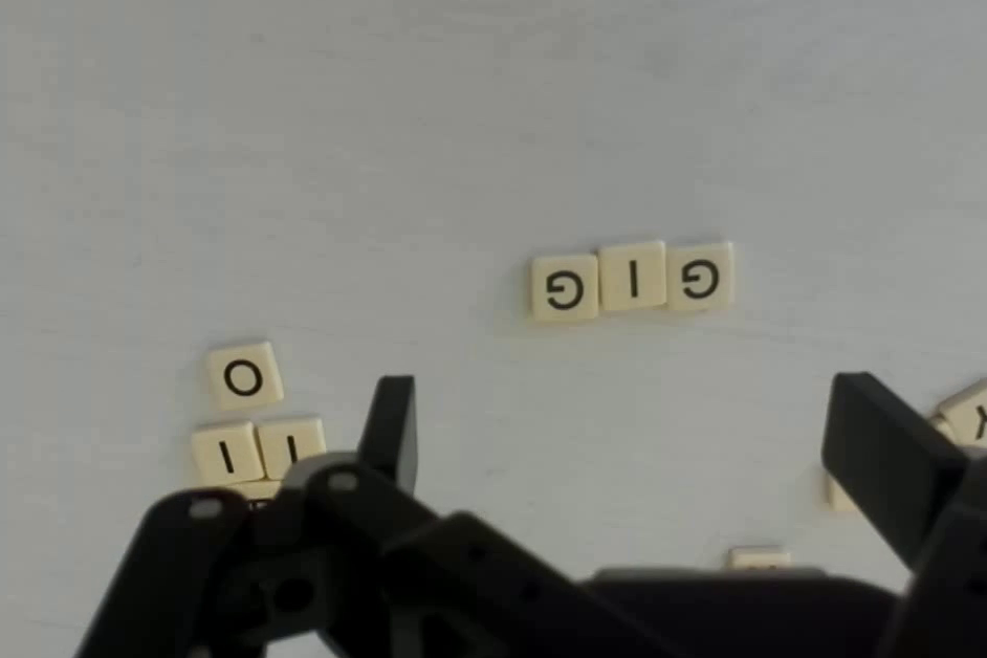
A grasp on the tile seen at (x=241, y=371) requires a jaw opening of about 2.0 centimetres.
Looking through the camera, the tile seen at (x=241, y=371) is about 21.8 centimetres away.
